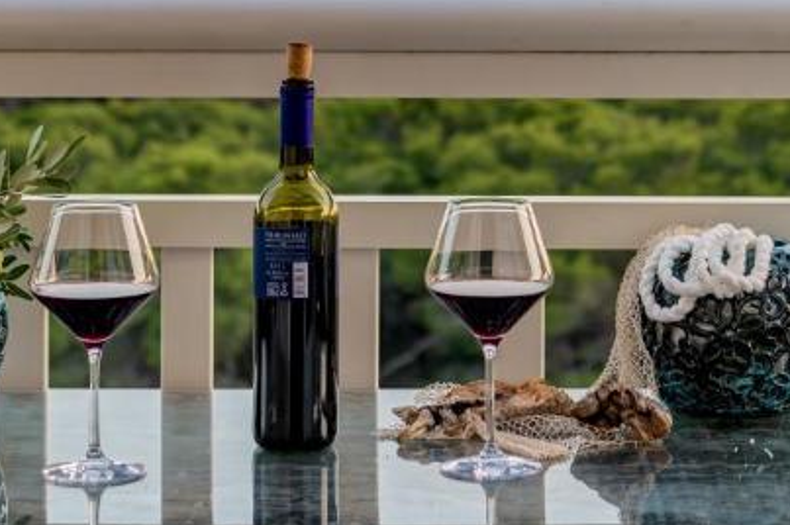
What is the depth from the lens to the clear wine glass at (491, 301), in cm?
150.4
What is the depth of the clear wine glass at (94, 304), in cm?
148.1
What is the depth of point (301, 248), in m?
1.509
